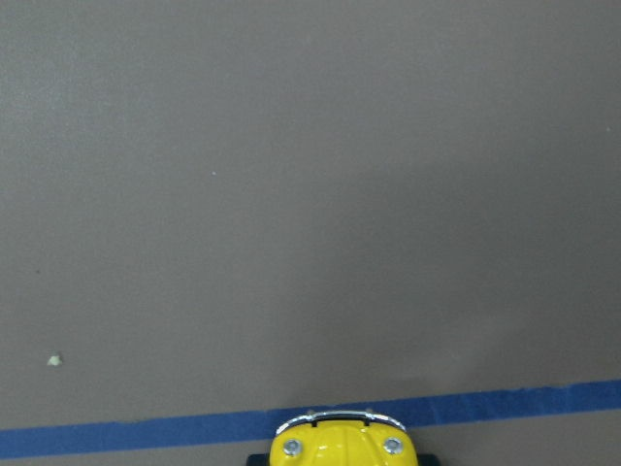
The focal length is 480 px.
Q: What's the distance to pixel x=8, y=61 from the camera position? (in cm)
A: Around 18.9 centimeters.
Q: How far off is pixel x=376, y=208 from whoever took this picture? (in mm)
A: Around 177 millimeters.
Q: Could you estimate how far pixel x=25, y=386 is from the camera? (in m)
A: Around 0.176 meters.
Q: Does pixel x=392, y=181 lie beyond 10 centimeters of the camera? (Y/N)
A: Y.
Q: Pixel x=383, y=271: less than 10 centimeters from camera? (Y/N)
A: N.
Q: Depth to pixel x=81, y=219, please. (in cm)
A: Around 18.1 centimeters.
